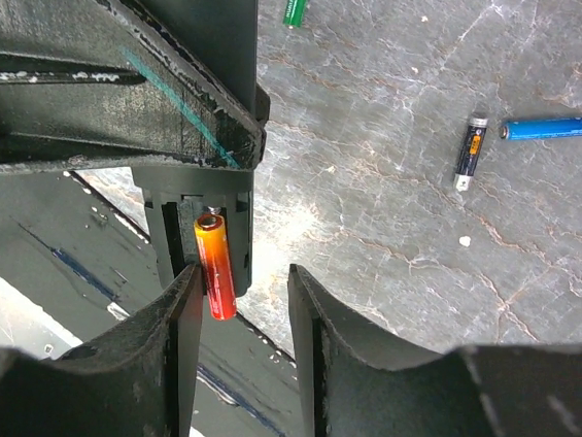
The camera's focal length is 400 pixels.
Question: The green battery near (x=298, y=0): still ahead of the fingertips after they advance 40 centimeters in the direction they face?
Answer: no

Question: In this image, is the orange-red battery near (x=214, y=266) less than 3 centimeters from the tips of the fingers?
Answer: yes

Question: The gripper needs to line up with the green battery near (x=298, y=0); what side-to-side move does that take? Report lengths in cm. A rough figure will do.
Answer: 3 centimeters to the right

